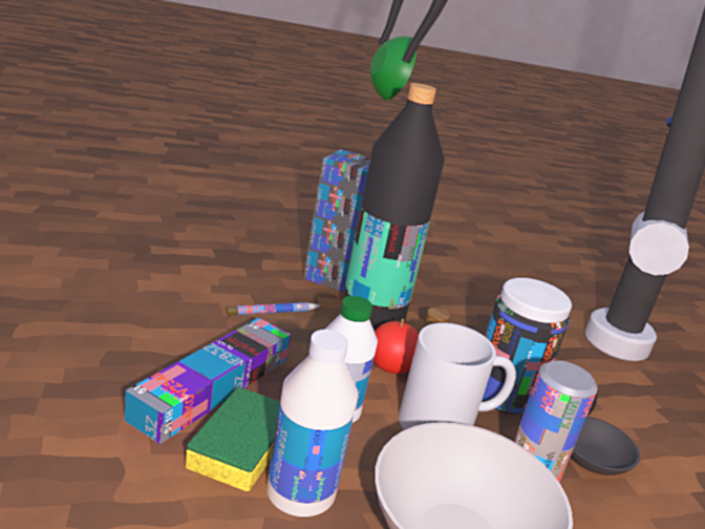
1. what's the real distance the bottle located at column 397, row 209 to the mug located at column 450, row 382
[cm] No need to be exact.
About 23 centimetres.
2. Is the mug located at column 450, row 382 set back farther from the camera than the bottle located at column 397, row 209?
No.
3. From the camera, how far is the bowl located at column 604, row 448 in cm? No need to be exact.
About 72 centimetres.
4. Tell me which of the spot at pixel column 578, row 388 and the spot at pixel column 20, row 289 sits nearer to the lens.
The spot at pixel column 578, row 388.
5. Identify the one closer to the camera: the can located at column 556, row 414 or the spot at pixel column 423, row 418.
The can located at column 556, row 414.
